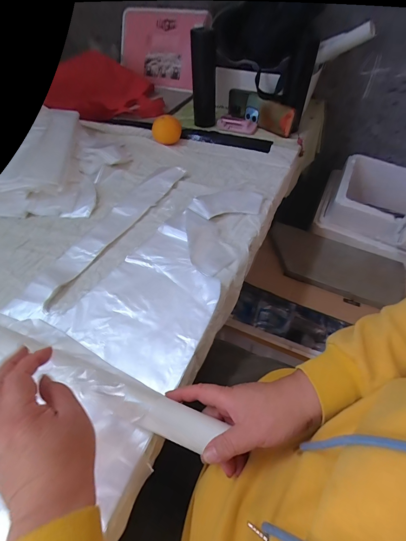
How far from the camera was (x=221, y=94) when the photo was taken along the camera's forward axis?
32.55 inches

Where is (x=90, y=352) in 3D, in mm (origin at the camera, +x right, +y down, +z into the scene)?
(-155, 113, 400)

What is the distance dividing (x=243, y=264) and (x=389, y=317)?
248 millimetres

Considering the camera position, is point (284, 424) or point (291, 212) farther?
point (291, 212)

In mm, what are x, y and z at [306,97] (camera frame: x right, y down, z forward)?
(281, -471, 791)

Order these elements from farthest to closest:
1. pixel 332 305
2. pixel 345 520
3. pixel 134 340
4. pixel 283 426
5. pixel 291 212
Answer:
pixel 291 212 > pixel 332 305 > pixel 134 340 > pixel 283 426 > pixel 345 520

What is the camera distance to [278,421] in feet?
0.938

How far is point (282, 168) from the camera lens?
27.36 inches

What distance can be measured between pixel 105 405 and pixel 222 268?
271mm

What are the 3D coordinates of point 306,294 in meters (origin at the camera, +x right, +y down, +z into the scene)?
(0.280, 0.064, 0.785)

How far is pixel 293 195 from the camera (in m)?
1.278

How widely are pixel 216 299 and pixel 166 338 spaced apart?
9.5 cm

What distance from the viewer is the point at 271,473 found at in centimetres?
29.8

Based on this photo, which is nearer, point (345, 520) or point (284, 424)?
point (345, 520)

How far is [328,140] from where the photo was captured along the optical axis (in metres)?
1.032

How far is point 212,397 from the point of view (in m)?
0.330

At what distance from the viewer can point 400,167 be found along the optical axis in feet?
3.012

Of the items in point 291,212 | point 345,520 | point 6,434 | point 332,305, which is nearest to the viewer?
point 345,520

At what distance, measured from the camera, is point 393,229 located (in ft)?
2.668

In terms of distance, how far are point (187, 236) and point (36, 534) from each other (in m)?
0.418

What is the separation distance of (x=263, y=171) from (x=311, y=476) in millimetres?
593

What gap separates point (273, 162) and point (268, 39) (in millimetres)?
323

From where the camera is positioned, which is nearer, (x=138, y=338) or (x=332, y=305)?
(x=138, y=338)
